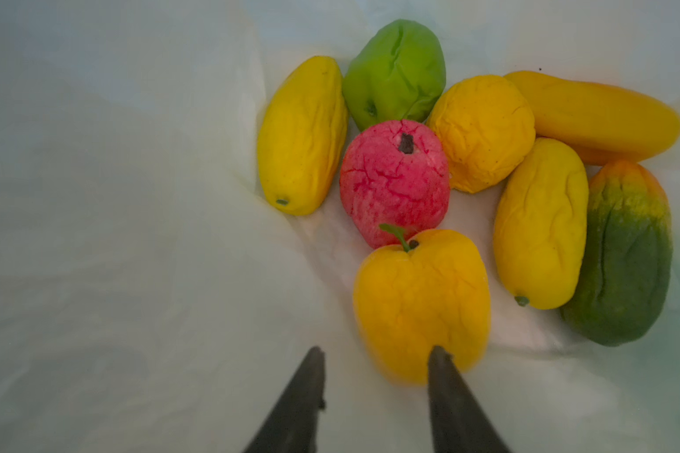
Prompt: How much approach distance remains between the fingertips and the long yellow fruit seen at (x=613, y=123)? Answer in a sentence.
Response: The approach depth from the fingertips to the long yellow fruit seen at (x=613, y=123) is about 13.9 cm.

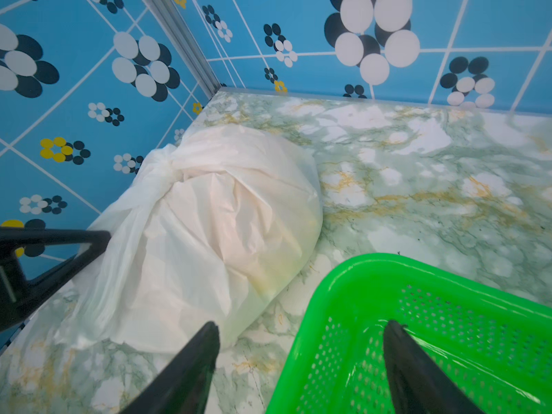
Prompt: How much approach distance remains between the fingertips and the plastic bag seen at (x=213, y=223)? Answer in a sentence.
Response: The approach depth from the fingertips to the plastic bag seen at (x=213, y=223) is about 14.2 cm.

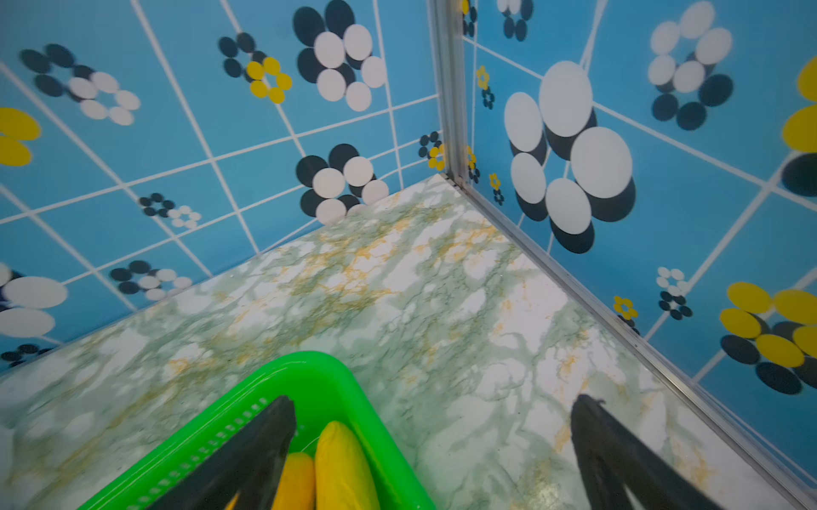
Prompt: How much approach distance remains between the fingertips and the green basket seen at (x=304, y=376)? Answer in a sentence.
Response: The approach depth from the fingertips to the green basket seen at (x=304, y=376) is about 11.8 cm.

